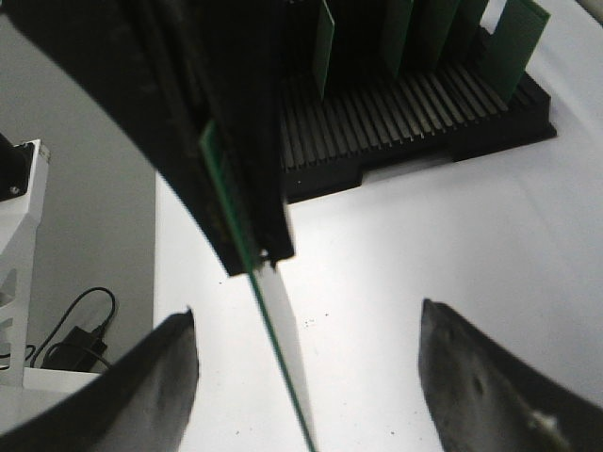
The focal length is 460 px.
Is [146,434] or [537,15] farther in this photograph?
[537,15]

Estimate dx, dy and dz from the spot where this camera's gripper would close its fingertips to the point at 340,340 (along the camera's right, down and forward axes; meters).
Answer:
(0.028, 0.060, 0.226)

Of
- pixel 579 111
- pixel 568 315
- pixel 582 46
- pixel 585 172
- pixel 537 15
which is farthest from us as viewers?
pixel 582 46

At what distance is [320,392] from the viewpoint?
324 mm

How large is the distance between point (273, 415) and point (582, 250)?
0.255m

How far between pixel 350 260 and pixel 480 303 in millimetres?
102

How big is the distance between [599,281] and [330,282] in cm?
19.2

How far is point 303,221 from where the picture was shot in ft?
1.344

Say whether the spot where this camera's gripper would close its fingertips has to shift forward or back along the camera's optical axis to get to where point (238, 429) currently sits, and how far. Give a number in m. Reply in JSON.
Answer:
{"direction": "forward", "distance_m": 0.203}

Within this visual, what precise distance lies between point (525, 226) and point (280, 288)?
0.291m

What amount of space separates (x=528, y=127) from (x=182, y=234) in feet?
1.054

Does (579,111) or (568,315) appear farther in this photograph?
(579,111)

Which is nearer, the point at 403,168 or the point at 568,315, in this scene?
the point at 568,315

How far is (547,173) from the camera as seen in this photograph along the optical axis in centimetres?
39.1

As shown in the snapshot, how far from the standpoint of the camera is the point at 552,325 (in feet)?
1.052

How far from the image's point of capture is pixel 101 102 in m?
0.089

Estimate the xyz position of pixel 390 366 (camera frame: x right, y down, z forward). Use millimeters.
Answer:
(64, 106, 325)

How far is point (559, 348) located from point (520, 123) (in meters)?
0.191

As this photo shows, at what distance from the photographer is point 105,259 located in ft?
4.527

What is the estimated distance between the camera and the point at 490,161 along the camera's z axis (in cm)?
40.9

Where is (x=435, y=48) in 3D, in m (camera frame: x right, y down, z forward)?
(0.131, -0.159, 0.446)

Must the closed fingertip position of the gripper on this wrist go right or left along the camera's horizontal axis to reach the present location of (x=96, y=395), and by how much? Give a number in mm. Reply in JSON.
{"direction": "left", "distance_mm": 37}

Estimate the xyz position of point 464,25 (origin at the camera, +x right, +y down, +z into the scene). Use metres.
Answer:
(0.154, -0.176, 0.436)

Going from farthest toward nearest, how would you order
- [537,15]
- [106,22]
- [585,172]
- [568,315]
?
[585,172]
[537,15]
[568,315]
[106,22]

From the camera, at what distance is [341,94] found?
1.494 feet

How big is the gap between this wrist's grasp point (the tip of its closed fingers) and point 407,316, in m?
0.243

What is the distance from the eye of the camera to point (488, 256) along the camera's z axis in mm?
358
